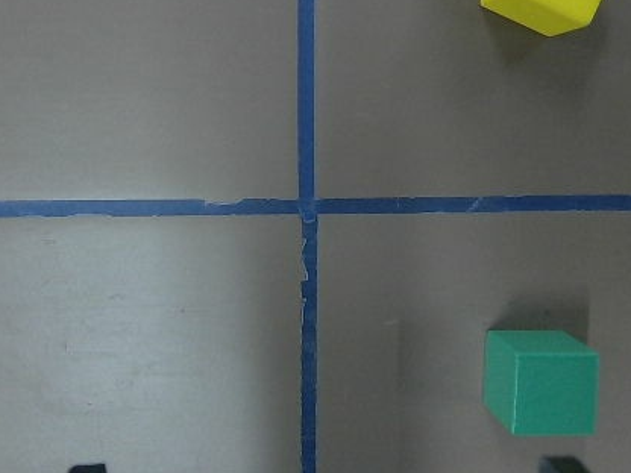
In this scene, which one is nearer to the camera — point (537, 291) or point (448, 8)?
point (448, 8)

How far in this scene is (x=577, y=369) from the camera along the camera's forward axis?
41.5cm

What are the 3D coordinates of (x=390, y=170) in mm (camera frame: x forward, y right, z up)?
(438, 46, 41)

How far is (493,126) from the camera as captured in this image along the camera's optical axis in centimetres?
44.1

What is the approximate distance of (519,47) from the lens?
0.435 meters

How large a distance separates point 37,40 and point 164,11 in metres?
0.077

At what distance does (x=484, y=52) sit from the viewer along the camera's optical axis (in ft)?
1.422

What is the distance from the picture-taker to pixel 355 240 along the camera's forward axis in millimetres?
442

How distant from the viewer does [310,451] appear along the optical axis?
1.505 ft

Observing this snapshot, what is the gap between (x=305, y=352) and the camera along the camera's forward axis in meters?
0.449

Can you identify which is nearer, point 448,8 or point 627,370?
point 448,8

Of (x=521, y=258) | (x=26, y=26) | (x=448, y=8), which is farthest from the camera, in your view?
(x=521, y=258)

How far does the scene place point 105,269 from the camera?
0.427 metres

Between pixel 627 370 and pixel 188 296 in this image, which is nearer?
pixel 188 296

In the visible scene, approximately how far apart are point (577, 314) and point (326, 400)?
0.169 meters

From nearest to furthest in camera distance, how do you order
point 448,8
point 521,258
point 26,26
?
1. point 26,26
2. point 448,8
3. point 521,258

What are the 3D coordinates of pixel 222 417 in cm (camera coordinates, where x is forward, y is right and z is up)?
(44.9, -6.0, -11.6)

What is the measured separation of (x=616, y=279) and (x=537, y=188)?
0.079 metres

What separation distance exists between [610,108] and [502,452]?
9.04 inches

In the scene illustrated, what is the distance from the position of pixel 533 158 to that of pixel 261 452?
0.253 metres

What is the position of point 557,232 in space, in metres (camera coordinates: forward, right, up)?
(0.455, 0.151, 0.003)

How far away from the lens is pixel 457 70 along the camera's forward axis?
17.06 inches

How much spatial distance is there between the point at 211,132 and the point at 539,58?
0.204 meters
